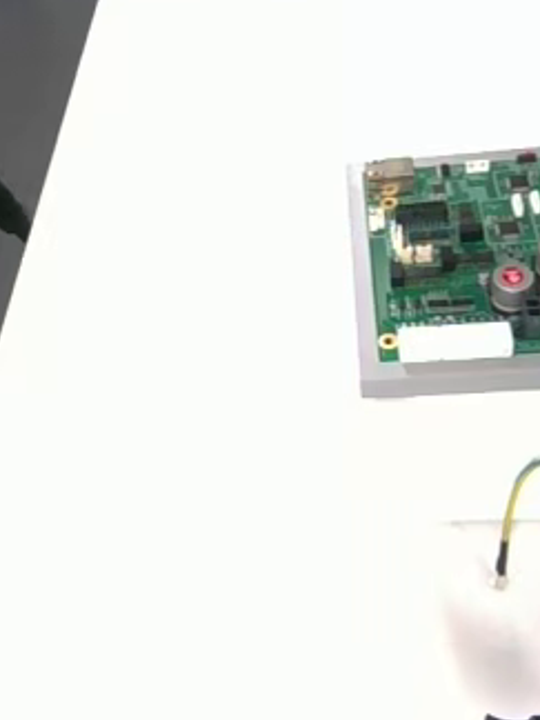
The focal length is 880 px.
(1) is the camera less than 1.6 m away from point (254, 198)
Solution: Yes.
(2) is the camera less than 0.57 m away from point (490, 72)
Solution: No.
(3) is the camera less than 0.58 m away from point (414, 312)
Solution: Yes.
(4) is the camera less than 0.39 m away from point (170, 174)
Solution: No.
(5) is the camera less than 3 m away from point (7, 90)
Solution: Yes.
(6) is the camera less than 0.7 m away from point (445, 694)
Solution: Yes.
